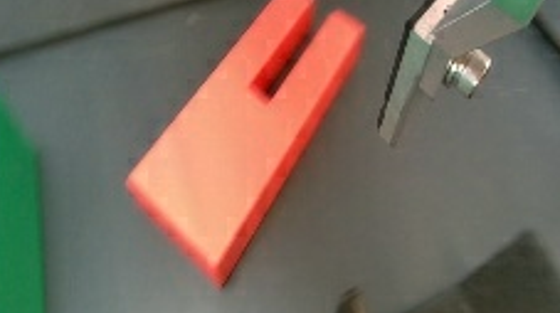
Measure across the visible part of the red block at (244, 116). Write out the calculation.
True size ~ 15.3 cm
Edges: (173, 234), (314, 2)
Size in pixels = sqrt((314 - 173)**2 + (234 - 2)**2) = 271 px
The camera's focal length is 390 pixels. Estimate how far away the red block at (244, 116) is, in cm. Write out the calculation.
Distance from the camera = focal length * true size / size in pixels = 390 * 15.3 / 271 = 22.0 cm
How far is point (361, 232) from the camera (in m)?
0.215
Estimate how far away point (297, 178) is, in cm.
23.1
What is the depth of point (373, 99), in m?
0.259
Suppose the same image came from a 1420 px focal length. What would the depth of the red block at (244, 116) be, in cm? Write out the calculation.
Distance from the camera = focal length * true size / size in pixels = 1420 * 15.3 / 271 = 80.2 cm
